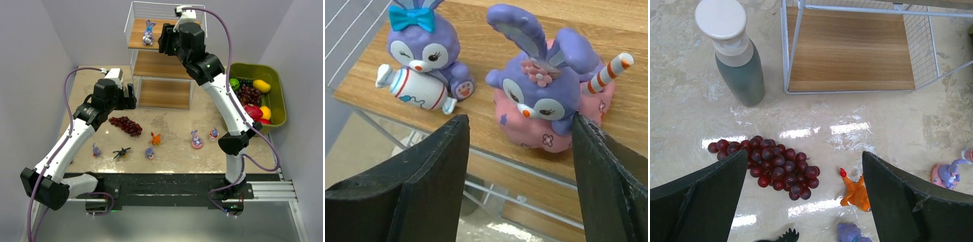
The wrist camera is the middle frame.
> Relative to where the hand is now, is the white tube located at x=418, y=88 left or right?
left
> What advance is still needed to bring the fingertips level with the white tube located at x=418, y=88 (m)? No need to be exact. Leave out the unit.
0.03
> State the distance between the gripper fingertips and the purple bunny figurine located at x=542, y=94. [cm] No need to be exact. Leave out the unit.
2
